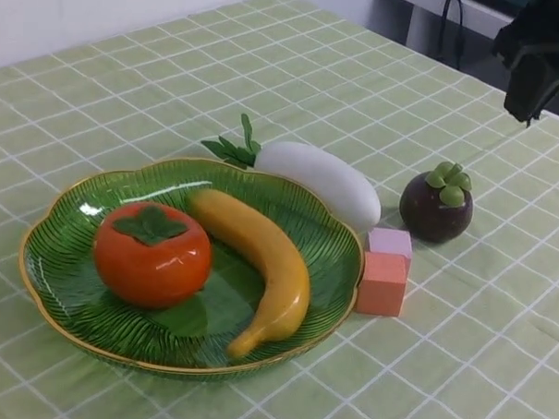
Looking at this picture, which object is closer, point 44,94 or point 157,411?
point 157,411

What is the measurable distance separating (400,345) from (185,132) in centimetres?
33.0

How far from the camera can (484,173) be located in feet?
2.674

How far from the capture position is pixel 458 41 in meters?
1.227

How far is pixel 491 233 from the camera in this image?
73.0 centimetres

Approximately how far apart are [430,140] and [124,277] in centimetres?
40.3

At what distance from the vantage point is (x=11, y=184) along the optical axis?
0.715 metres

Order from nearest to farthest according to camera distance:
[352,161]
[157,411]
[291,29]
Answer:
[157,411], [352,161], [291,29]

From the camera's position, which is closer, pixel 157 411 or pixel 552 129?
pixel 157 411

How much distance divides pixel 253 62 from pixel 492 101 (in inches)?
10.93

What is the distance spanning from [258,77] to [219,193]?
29.6 centimetres

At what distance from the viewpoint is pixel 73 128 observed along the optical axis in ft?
2.615

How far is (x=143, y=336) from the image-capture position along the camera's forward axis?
57.0 cm

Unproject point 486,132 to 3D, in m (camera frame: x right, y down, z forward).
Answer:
(0.221, -0.083, 0.884)

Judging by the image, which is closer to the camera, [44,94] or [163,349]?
[163,349]

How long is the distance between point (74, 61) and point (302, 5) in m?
0.343

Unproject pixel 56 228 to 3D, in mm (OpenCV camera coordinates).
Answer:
(-162, 14, 623)

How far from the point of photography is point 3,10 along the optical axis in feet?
2.800

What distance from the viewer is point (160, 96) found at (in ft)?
2.846

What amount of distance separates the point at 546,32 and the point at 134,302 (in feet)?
1.075

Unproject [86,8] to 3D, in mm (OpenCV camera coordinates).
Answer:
(-205, -214, 924)

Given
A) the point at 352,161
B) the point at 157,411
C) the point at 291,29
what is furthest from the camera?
the point at 291,29

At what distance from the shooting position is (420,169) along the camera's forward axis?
0.809m
